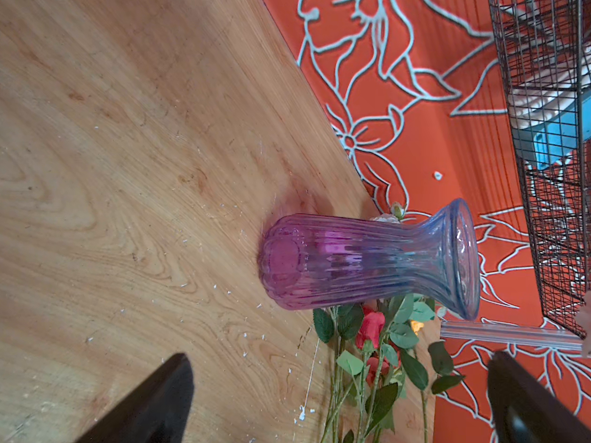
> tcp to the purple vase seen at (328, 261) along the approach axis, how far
~19.0 centimetres
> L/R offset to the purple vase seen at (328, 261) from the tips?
0.6 centimetres to the left
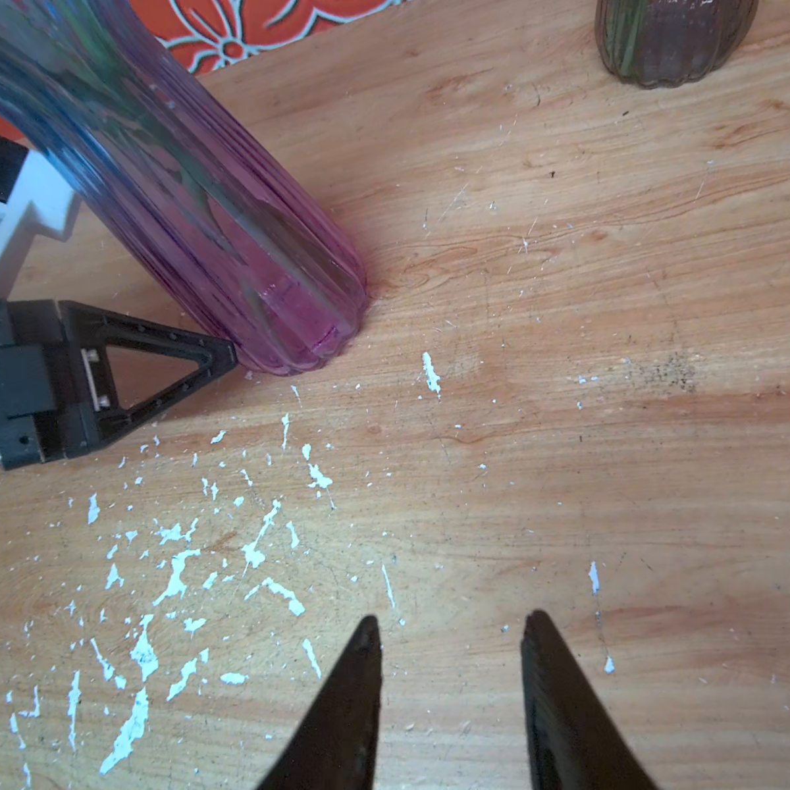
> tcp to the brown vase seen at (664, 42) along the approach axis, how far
~29.7 centimetres
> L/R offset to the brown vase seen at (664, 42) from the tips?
14.5 centimetres to the right
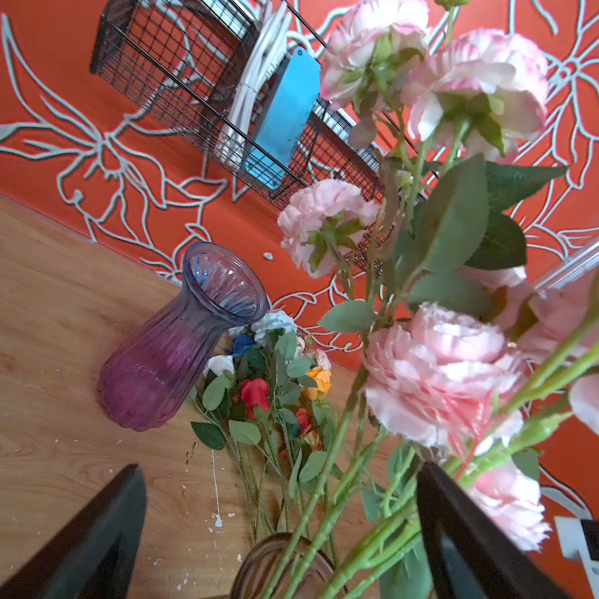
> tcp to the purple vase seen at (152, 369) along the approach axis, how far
~22.8 centimetres
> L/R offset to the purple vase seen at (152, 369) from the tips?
13.2 centimetres to the left
